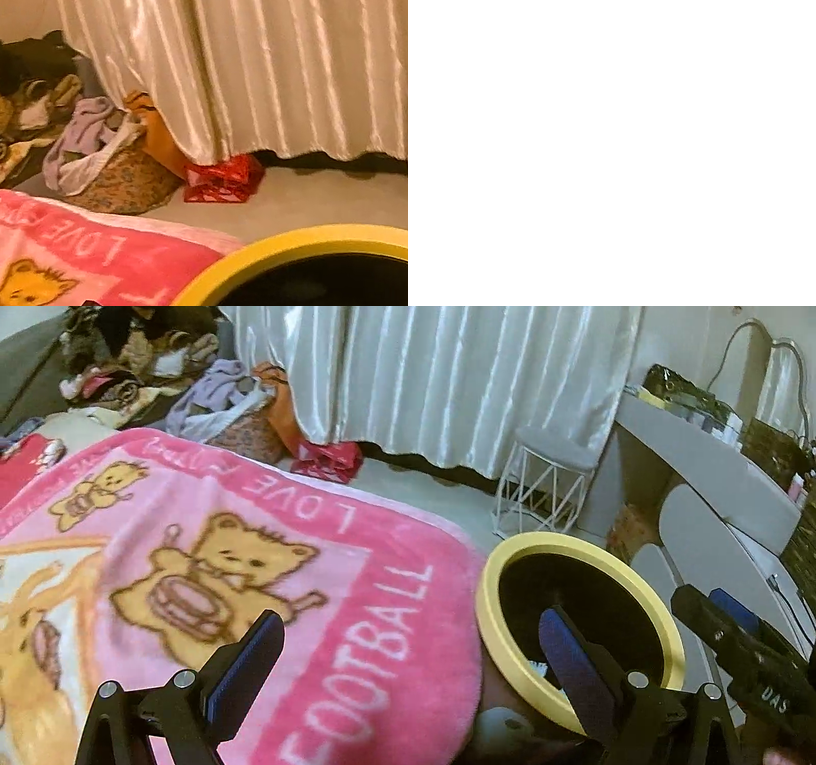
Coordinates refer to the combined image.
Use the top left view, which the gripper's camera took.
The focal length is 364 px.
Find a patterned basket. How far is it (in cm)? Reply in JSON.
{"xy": [122, 173], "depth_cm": 148.5}
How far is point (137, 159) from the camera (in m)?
1.510
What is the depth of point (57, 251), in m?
0.449
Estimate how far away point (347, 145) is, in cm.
140.1
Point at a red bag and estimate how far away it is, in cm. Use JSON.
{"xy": [225, 175], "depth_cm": 158.3}
